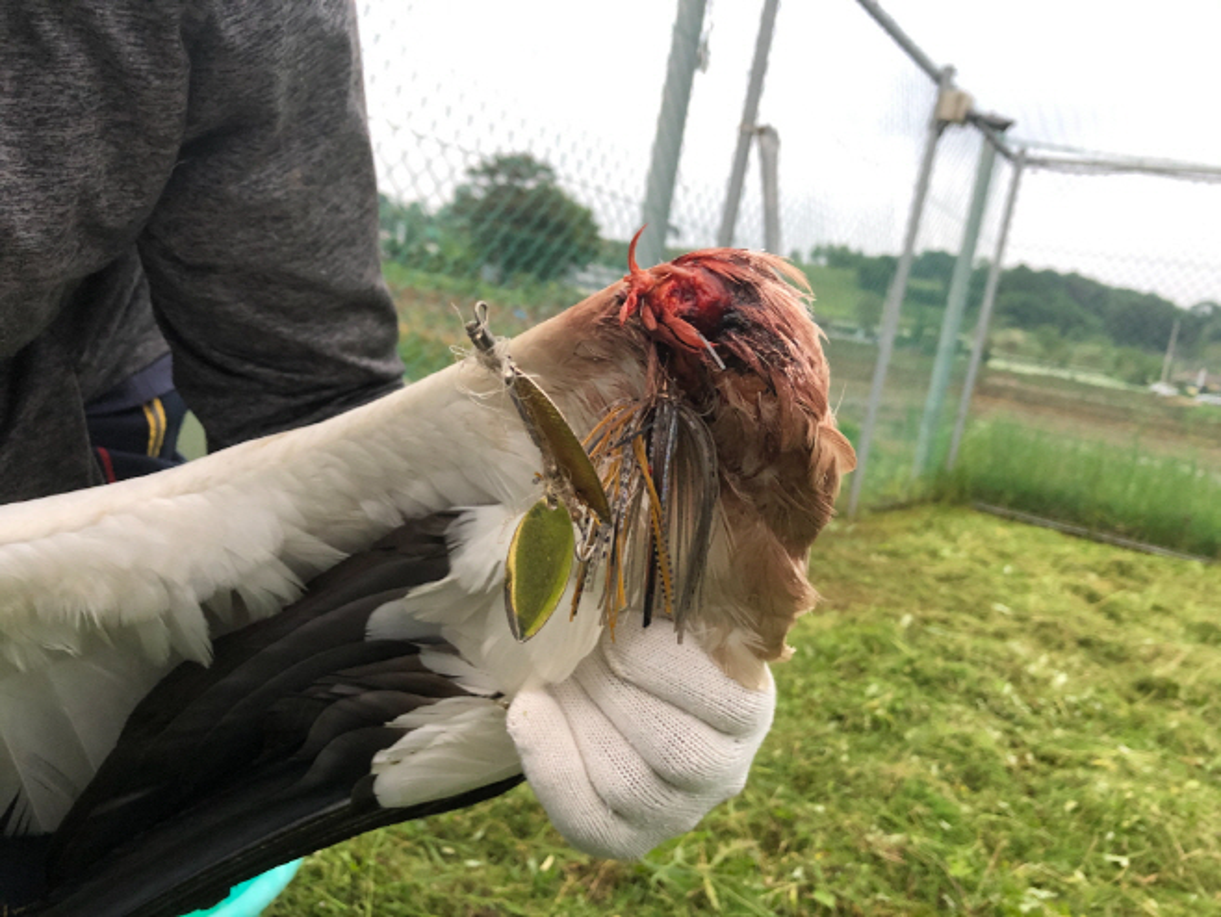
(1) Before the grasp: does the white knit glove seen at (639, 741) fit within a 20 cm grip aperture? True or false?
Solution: True
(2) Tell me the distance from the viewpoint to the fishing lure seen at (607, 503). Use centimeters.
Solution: 34.4 cm
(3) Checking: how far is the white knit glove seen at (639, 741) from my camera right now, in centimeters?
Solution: 37.1 cm
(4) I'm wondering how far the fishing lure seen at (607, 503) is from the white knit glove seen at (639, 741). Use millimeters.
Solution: 84 mm
